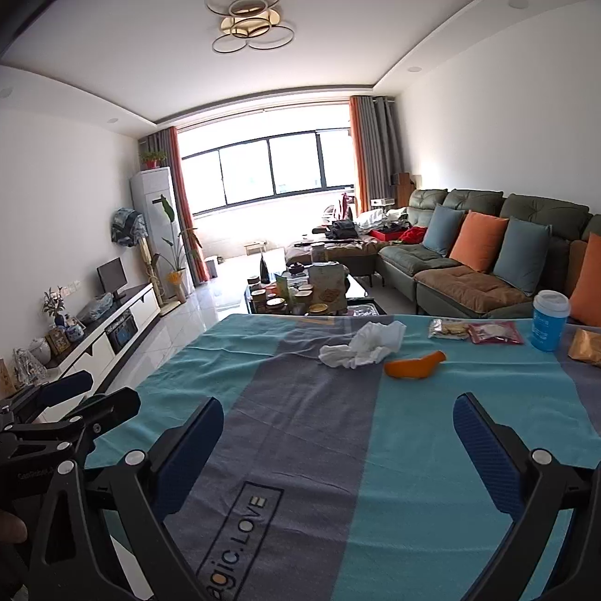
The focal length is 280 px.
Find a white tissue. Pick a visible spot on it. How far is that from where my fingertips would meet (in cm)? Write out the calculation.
Where the fingertips would meet: at (339, 398), depth ≈ 12.9 cm
White tissue: at (374, 341), depth ≈ 39.8 cm
Ahead = object depth - fingertip depth = 39.8 - 12.9 = 26.9 cm
Right of the fingertips ≈ 5.2 cm
Down from the fingertips ≈ -0.7 cm
Straight-line distance = √(ahead² + right² + down²) = √(26.9² + 5.2² + (-0.7)²) = 27.4 cm
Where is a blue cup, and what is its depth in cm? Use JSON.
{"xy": [551, 307], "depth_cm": 31.8}
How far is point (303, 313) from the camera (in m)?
1.22
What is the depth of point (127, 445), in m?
0.25
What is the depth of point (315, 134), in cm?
414.0
